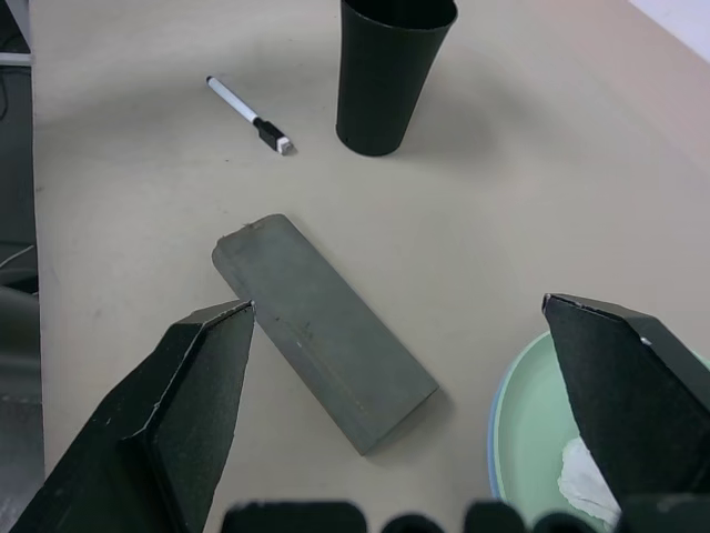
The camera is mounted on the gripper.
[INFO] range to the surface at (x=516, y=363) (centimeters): 26
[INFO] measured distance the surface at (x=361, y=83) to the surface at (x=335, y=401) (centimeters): 22
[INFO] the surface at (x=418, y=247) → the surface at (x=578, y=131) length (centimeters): 24
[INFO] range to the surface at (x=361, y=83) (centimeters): 32
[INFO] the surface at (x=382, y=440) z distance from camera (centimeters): 25
